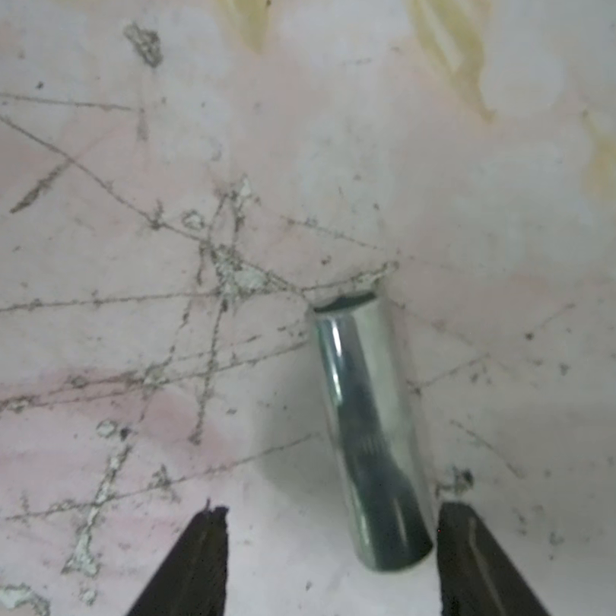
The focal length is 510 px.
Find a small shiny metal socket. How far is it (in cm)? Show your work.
Position in the image: (366, 430)
Edges: (332, 441), (414, 424)
Span in pixels = sqrt((414 - 332)^2 + (441 - 424)^2) = 84 px
Physical span: about 1.7 cm
Depth = focal length * physical span / span in pixels = 510 * 1.7 / 84 = 10.3 cm
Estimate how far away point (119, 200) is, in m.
0.113
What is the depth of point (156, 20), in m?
0.107
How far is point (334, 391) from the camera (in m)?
0.103
